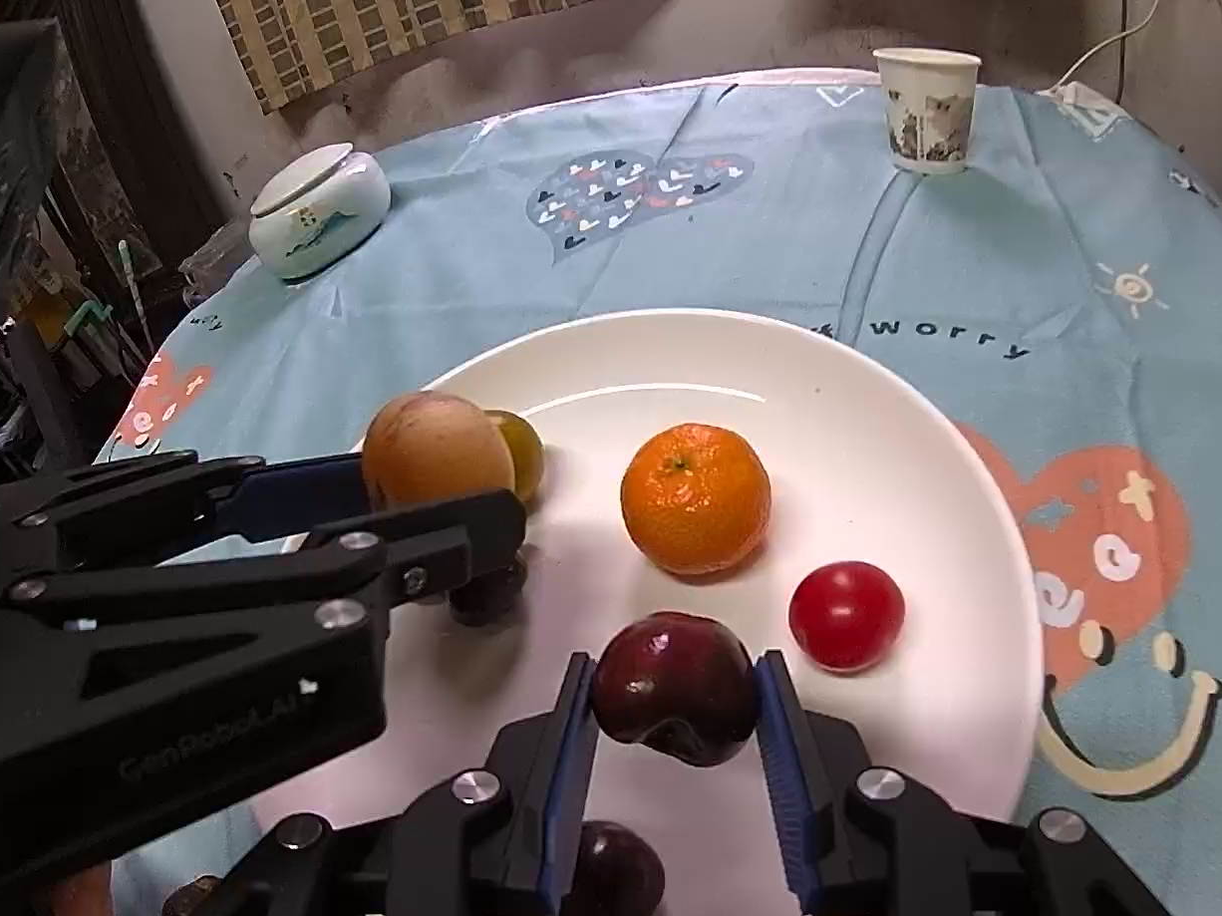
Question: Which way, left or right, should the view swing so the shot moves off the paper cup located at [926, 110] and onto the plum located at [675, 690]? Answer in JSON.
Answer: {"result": "left"}

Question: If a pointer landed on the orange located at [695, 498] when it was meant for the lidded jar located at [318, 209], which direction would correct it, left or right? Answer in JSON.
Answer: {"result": "left"}

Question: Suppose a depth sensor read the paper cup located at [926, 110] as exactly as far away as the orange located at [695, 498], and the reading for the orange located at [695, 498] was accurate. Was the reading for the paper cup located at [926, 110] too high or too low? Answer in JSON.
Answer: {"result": "too low"}

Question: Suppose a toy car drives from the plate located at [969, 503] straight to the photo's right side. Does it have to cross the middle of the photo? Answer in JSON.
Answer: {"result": "no"}

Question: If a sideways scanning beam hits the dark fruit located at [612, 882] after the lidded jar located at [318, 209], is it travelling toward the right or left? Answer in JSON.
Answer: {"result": "right"}

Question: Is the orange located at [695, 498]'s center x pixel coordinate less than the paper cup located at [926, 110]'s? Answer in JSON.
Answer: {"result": "yes"}

